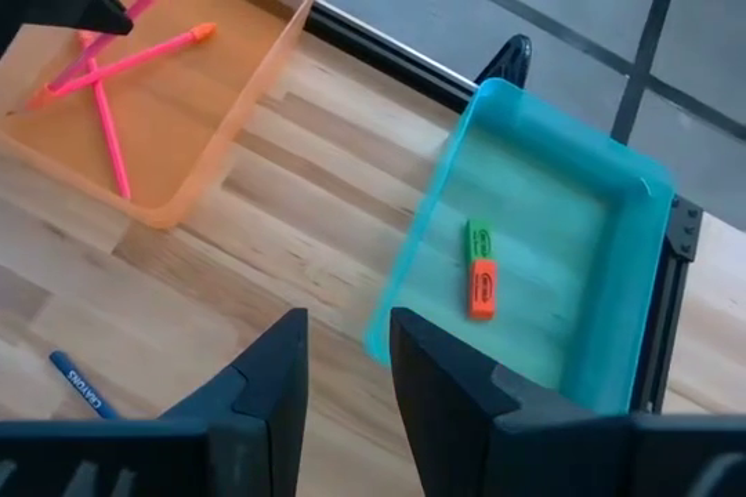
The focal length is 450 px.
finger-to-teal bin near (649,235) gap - 384 mm
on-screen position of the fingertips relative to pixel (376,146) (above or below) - below
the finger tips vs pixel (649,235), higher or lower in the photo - lower
